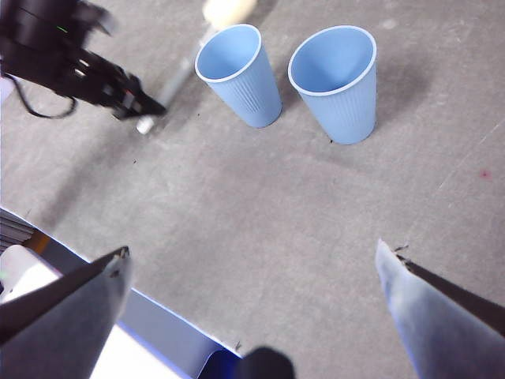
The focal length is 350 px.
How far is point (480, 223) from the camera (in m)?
0.32
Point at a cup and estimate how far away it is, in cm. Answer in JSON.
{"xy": [332, 74], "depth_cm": 39.1}
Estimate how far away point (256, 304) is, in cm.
37.3
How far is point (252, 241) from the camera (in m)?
0.41
